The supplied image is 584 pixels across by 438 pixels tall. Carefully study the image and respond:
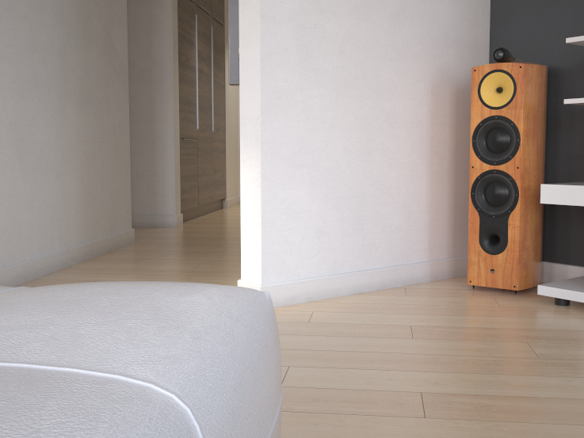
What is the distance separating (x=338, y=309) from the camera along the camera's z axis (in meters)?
2.83

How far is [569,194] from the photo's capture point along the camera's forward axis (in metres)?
2.78

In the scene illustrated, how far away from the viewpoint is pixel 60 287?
1.03 meters

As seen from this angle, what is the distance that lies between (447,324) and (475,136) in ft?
3.18

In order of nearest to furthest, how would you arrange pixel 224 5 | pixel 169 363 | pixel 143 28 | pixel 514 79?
pixel 169 363
pixel 514 79
pixel 143 28
pixel 224 5

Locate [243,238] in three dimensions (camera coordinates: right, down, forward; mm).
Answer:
(-200, 82, 2918)

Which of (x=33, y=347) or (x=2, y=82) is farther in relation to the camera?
(x=2, y=82)

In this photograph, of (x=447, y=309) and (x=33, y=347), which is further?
(x=447, y=309)

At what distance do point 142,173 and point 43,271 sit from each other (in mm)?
2435

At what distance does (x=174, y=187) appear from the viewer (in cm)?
593

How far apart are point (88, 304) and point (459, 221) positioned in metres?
2.88

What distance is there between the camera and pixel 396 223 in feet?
10.8

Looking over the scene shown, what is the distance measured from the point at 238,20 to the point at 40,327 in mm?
2299

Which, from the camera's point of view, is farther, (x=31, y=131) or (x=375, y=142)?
(x=31, y=131)

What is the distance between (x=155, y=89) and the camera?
5872mm

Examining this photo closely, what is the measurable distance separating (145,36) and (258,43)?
11.1 feet

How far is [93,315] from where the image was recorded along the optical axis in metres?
0.86

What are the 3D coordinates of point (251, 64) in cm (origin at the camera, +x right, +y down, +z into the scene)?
(-16, -62, 280)

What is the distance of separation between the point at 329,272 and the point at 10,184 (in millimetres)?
1560

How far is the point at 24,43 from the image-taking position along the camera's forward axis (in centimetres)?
343

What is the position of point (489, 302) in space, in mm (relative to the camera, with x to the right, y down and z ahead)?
(832, 350, 2962)

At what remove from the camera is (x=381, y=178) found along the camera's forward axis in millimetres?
3199

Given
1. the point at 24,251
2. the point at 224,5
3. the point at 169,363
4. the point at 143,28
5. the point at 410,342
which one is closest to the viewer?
the point at 169,363
